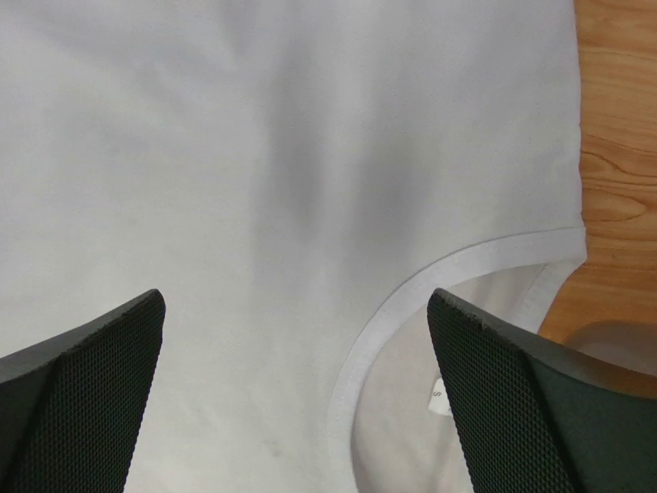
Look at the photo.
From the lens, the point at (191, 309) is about 22.3 cm away.
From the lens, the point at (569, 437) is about 7.4 cm away.
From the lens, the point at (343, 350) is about 23.1 cm away.
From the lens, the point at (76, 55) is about 18.9 cm away.
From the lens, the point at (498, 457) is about 10.0 cm away.
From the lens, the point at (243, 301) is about 22.2 cm away.
